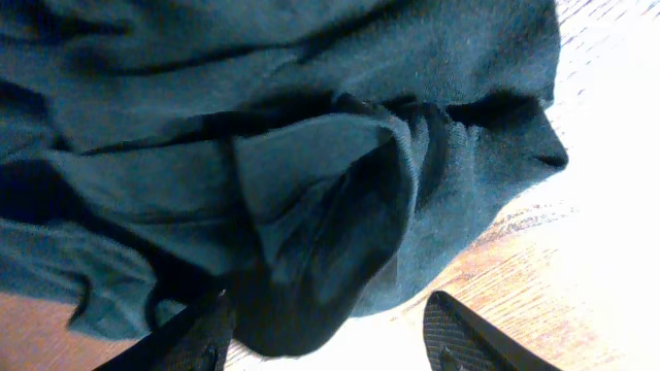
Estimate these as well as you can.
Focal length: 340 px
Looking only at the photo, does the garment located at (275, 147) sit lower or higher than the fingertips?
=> higher
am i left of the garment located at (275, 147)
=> no
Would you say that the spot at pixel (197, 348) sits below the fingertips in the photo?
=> yes
